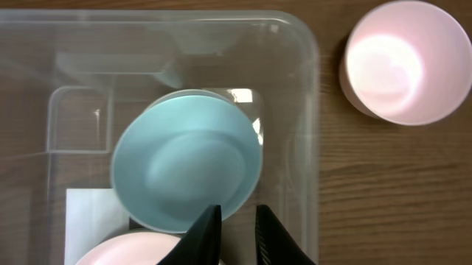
To bring the blue bowl @ (187, 159) to the container @ (92, 62), is the motion to the right or to the left in the image? Answer: left
In the image, is the blue bowl @ (187, 159) down or up with respect to the container @ (92, 62)? Answer: down
